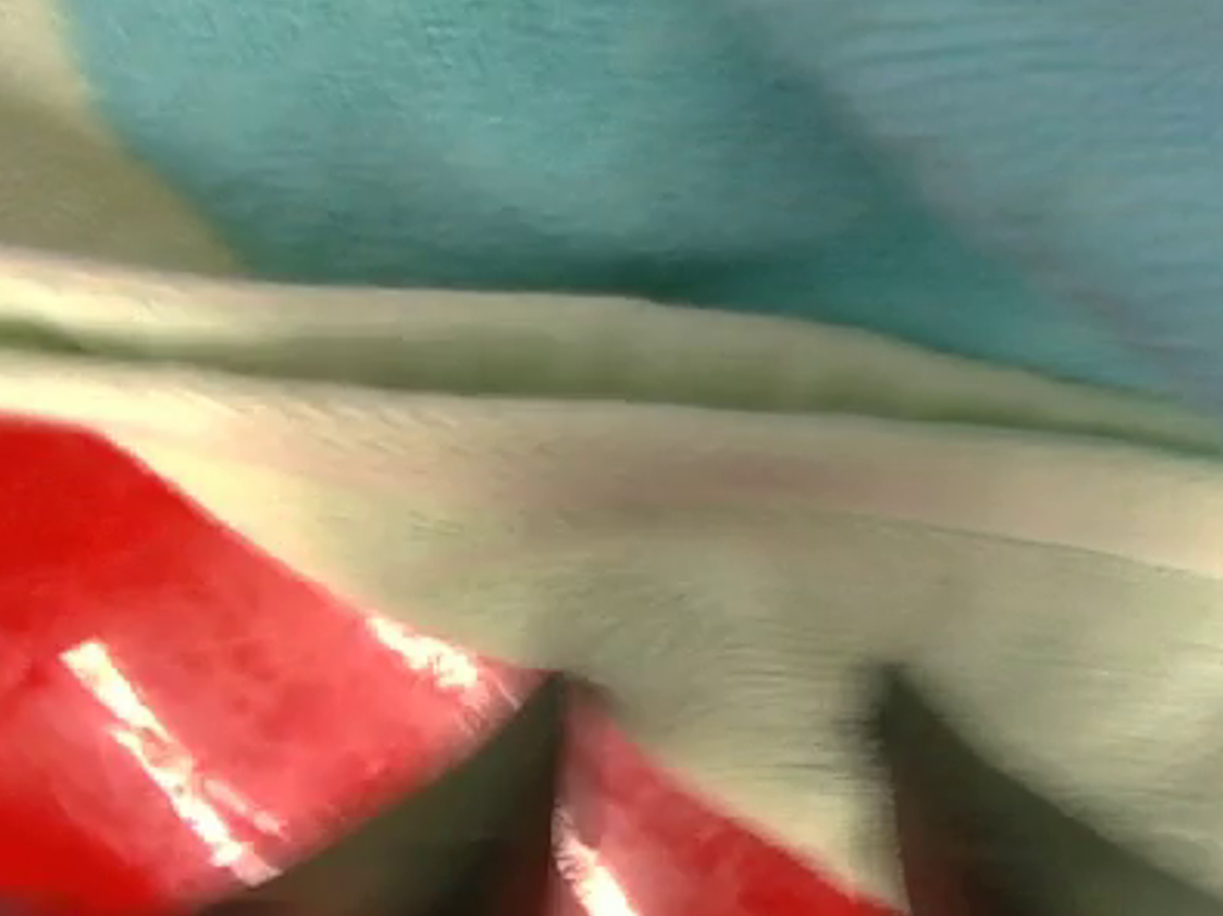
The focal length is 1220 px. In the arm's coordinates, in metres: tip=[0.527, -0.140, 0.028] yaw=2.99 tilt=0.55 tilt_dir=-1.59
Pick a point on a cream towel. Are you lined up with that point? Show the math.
Cream towel: pixel (757, 549)
Going straight down, the gripper lands at: (722, 691)
Gap right in the image ≈ 0.006 m
Gap up in the image ≈ 0.022 m
Image right, in the arm's axes = (cos(yaw), sin(yaw)) = (cos(2.99), sin(2.99)) = (-0.989, 0.151)
Image up, in the arm's axes = (-sin(yaw), cos(yaw)) = (-0.151, -0.989)
Move = gap right × image right + gap up × image up = 0.006 × (-0.989, 0.151) + 0.022 × (-0.151, -0.989) = (-0.009, -0.021) m
New position = tip + move = (0.527, -0.140) + (-0.009, -0.021) = (0.518, -0.161) m
Length of the move = √((-0.009)² + (-0.021)²) = 0.023 m
Lined up (within 0.02 m)? 0.023 ≥ 0.02, so no
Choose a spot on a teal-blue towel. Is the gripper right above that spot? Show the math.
Teal-blue towel: pixel (506, 88)
Going straight down, the gripper lands at: (722, 691)
Gap right in the image ≈ -0.016 m
Gap up in the image ≈ 0.069 m
Image right, in the arm's axes = (cos(yaw), sin(yaw)) = (cos(2.99), sin(2.99)) = (-0.989, 0.151)
Image up, in the arm's axes = (-sin(yaw), cos(yaw)) = (-0.151, -0.989)
Move = gap right × image right + gap up × image up = -0.016 × (-0.989, 0.151) + 0.069 × (-0.151, -0.989) = (0.005, -0.071) m
New position = tip + move = (0.527, -0.140) + (0.005, -0.071) = (0.532, -0.211) m
Length of the move = √(0.005² + (-0.071)²) = 0.071 m
Lined up (within 0.02 m)? 0.071 ≥ 0.02, so no
